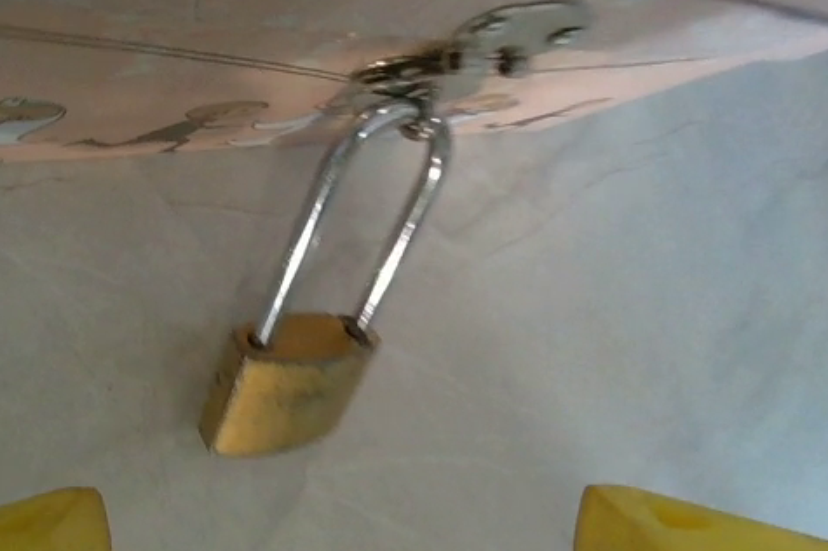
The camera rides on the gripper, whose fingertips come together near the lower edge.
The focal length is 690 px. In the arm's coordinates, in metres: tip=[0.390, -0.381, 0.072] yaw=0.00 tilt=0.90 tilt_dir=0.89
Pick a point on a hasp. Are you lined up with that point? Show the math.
Hasp: at (502, 28)
Going straight down, the gripper lands at: (179, 491)
Gap right in the image: about 0.003 m
Gap up in the image: about 0.061 m
Image right, in the arm's axes = (cos(yaw), sin(yaw)) = (cos(0.00), sin(0.00)) = (1.000, 0.000)
Image up, in the arm's axes = (-sin(yaw), cos(yaw)) = (0.000, 1.000)
Move = gap right * image right + gap up * image up = 0.003 * (1.000, 0.000) + 0.061 * (0.000, 1.000) = (0.003, 0.061) m
Target = tip + move = (0.390, -0.381) + (0.003, 0.061) = (0.393, -0.320) m
Distance to move = sqrt(0.003^2 + 0.061^2) = 0.061 m
Lined up (within 0.02 m)? 0.061 >= 0.02, so no
